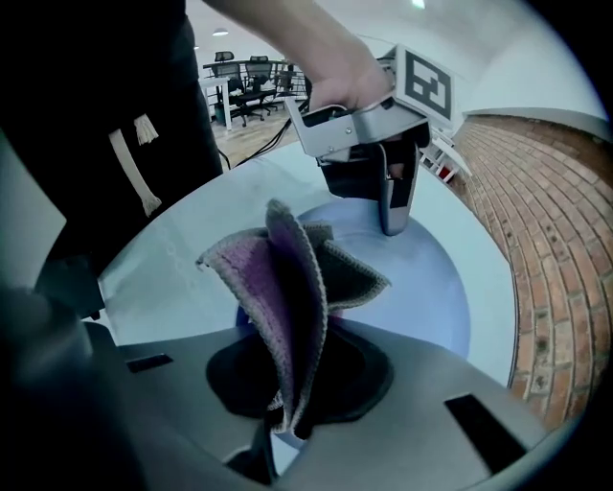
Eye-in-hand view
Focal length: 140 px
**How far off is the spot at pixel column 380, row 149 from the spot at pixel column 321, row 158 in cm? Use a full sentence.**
The vector from the spot at pixel column 321, row 158 to the spot at pixel column 380, row 149 has a length of 5.2 centimeters.

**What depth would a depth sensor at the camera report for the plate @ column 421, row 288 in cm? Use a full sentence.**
The plate @ column 421, row 288 appears at a camera distance of 14.6 centimeters.

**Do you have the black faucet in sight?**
no

